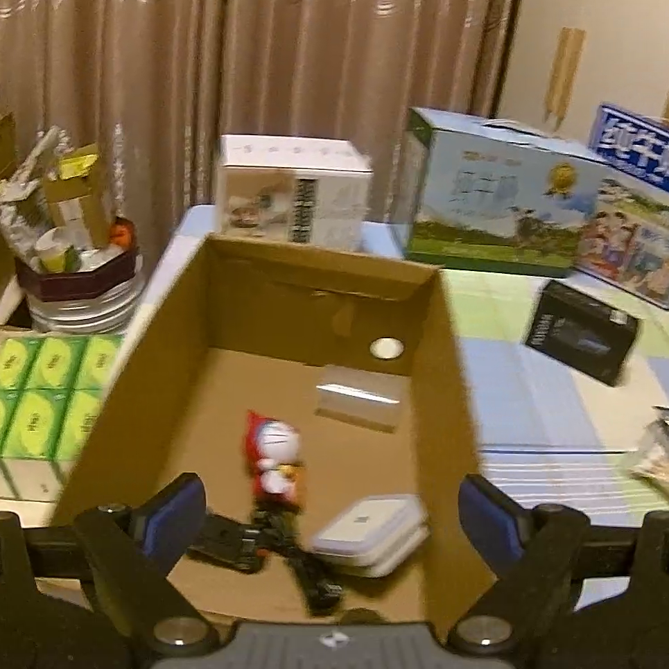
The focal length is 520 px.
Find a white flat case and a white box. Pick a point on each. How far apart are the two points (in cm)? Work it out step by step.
White flat case: pixel (371, 530), depth ≈ 31.5 cm
White box: pixel (294, 191), depth ≈ 59.6 cm
Difference across the image ≈ 31.5 cm
Depth difference = 59.6 − 31.5 = 28.1 cm
Distance = √(difference across the image² + depth difference²) = √(31.5² + 28.1²) = 42.2 cm
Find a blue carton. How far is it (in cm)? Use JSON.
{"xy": [652, 209], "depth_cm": 65.8}
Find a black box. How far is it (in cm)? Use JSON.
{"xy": [583, 331], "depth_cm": 53.7}
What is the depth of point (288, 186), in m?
0.591
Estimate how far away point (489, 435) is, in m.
0.466
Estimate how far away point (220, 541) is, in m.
0.325
